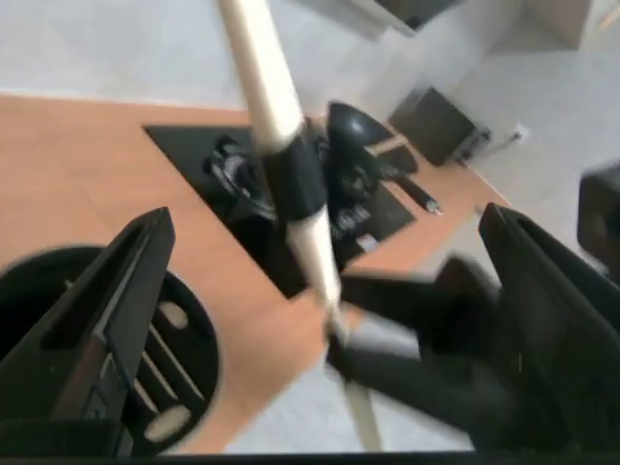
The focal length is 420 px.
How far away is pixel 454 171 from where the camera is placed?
189.5 cm

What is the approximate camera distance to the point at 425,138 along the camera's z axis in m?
1.75

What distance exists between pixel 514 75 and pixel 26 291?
222.9 cm

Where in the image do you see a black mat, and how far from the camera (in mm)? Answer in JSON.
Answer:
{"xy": [283, 264], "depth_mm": 727}

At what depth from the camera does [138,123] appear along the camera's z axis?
75.1 cm

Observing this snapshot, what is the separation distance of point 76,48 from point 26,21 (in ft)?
0.28

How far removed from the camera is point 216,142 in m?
0.81

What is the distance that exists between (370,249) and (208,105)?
495mm

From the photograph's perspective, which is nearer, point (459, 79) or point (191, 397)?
point (191, 397)

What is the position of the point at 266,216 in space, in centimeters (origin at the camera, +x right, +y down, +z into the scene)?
(-8.3, -3.0, 79.2)

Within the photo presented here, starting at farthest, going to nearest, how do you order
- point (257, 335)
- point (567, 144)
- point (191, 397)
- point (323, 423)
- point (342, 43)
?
point (567, 144) → point (323, 423) → point (342, 43) → point (257, 335) → point (191, 397)

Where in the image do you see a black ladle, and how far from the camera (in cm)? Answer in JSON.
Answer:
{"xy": [354, 132], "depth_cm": 99.8}

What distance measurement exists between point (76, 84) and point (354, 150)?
561mm

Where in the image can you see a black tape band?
(299,181)

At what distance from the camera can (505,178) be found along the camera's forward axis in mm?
2083

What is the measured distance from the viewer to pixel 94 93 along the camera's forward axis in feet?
2.36

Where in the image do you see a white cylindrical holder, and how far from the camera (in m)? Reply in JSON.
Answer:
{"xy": [16, 310], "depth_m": 0.200}

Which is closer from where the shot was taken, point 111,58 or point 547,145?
point 111,58

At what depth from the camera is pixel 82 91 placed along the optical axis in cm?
69.8

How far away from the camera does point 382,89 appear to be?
1588 mm

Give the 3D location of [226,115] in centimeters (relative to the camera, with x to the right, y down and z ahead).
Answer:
(-19.9, -27.6, 99.5)
